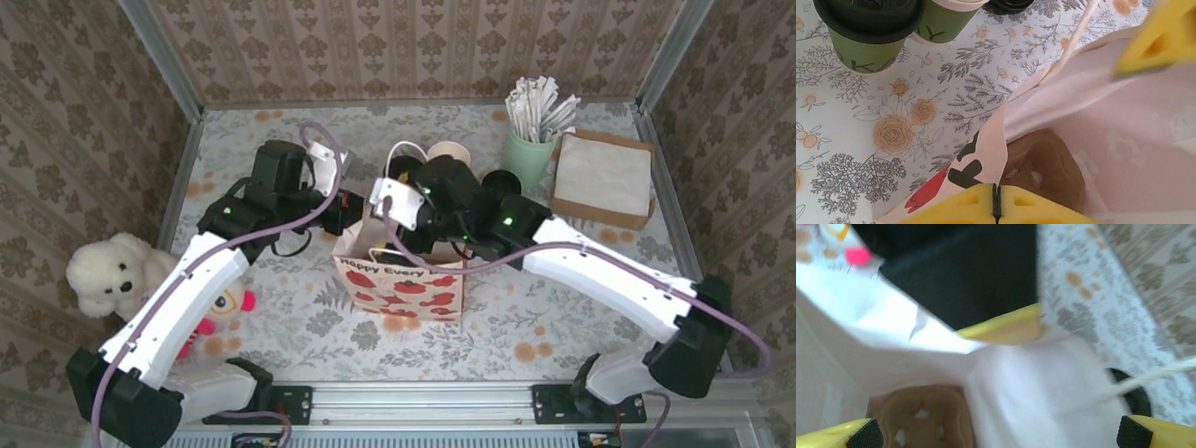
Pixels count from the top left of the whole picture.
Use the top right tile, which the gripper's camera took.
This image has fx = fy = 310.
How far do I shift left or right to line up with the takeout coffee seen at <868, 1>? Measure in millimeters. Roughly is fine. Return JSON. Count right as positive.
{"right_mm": -100}
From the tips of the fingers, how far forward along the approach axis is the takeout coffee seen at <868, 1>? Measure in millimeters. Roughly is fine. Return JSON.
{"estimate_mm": 182}
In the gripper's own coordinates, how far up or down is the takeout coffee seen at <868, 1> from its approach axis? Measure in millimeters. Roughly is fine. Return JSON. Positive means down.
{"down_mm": -27}
